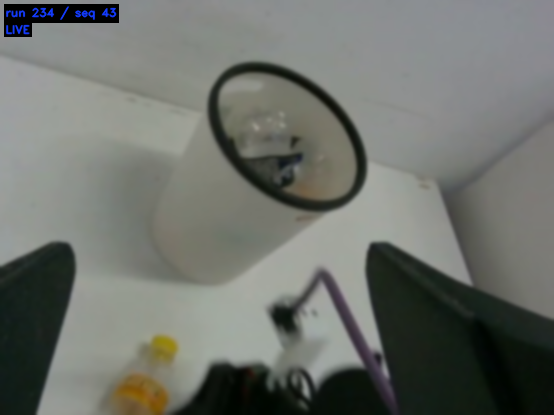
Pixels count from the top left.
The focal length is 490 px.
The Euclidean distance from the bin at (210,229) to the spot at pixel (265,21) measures 0.334m.
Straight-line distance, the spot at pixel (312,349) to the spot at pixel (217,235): 0.179m.
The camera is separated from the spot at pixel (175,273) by 0.627m.
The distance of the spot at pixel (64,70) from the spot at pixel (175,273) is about 0.356m.
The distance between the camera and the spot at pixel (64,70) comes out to 0.705m.
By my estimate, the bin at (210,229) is 0.528m from the camera.
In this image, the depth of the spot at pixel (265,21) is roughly 0.687m.
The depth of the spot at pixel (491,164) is 1.061m.
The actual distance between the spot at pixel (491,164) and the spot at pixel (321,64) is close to 0.498m.
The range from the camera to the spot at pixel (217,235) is 0.528m.
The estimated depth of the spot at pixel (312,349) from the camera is 0.400m.
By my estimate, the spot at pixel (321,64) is 0.769m from the camera.
